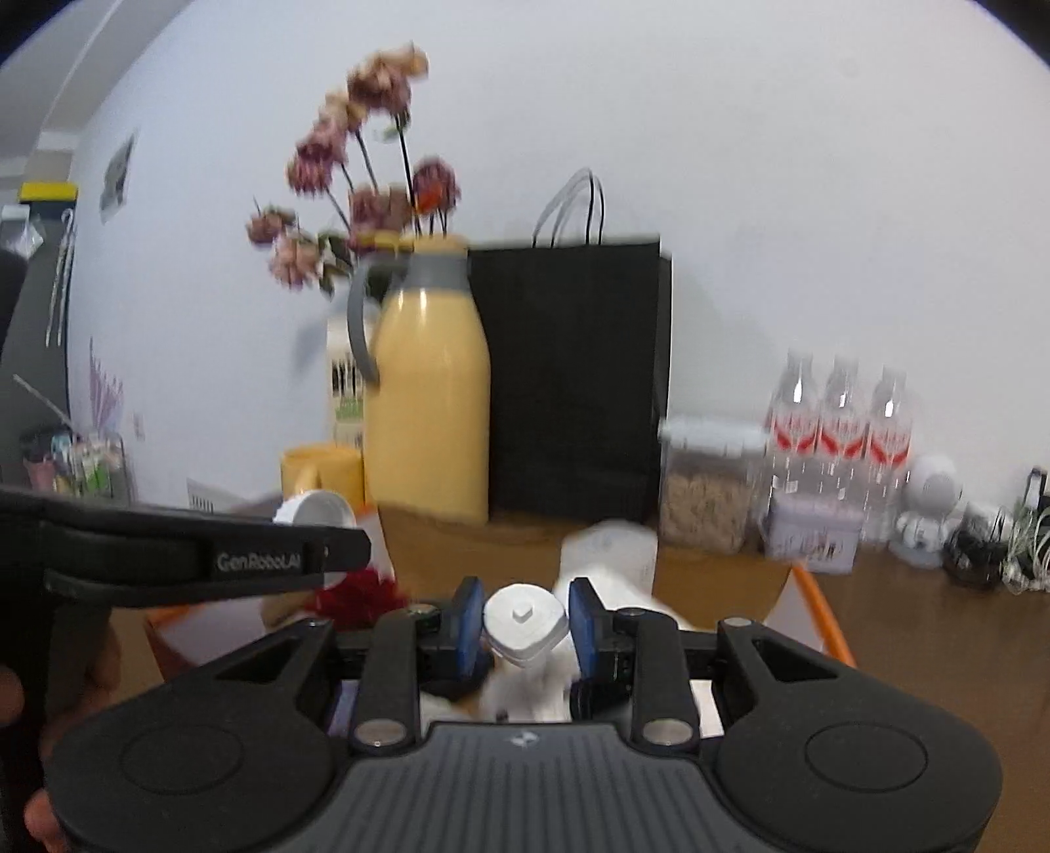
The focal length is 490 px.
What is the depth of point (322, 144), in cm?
43.3
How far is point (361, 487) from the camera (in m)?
0.519
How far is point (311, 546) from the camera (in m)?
0.123
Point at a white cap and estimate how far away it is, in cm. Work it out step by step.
Pixel: (526, 623)
Edge pixels: (489, 640), (559, 601)
Apparent size = √((559 - 489)² + (640 - 601)²) = 80 px
Real size ≈ 2.3 cm
Depth = focal length × real size / apparent size = 490 × 2.3 / 80 = 14.1 cm
